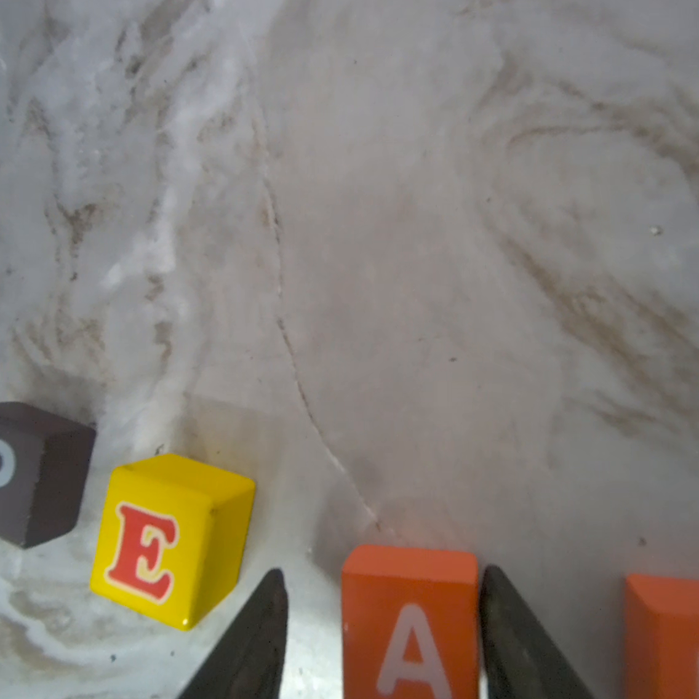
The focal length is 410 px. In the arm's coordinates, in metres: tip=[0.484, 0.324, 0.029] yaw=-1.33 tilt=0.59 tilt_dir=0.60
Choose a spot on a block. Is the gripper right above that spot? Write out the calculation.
Block: at (411, 634)
Going straight down, the gripper lands at: (387, 590)
Offset right in the image ≈ 0.006 m
Offset up in the image ≈ -0.005 m
Image right, in the arm's axes = (cos(yaw), sin(yaw)) = (cos(-1.33), sin(-1.33)) = (0.238, -0.971)
Image up, in the arm's axes = (-sin(yaw), cos(yaw)) = (0.971, 0.238)
Move = offset right × image right + offset up × image up = 0.006 × (0.238, -0.971) + (-0.005) × (0.971, 0.238) = (-0.003, -0.007) m
Target = tip + move = (0.484, 0.324) + (-0.003, -0.007) = (0.481, 0.317) m
Length of the move = √((-0.003)² + (-0.007)²) = 0.008 m
Lined up (within 0.02 m)? 0.008 < 0.02, so yes
